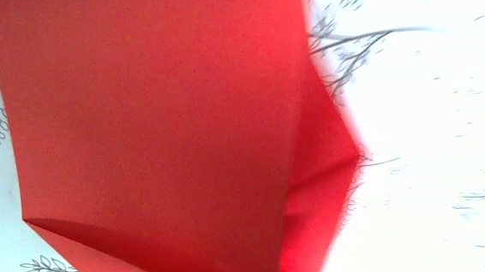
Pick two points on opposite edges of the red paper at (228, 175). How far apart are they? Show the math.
Physical span ≈ 12.1 cm
Edges: (19, 175), (351, 175)
Apparent span = 351 − 19 = 332 px
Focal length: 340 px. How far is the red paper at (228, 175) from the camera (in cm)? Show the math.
Distance = focal length × physical span / apparent span = 340 × 12.1 / 332 = 12.4 cm
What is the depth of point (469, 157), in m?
0.138
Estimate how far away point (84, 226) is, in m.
0.123
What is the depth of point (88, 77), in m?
0.110
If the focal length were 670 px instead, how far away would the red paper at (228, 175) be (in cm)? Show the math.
Distance = focal length × physical span / apparent span = 670 × 12.1 / 332 = 24.4 cm
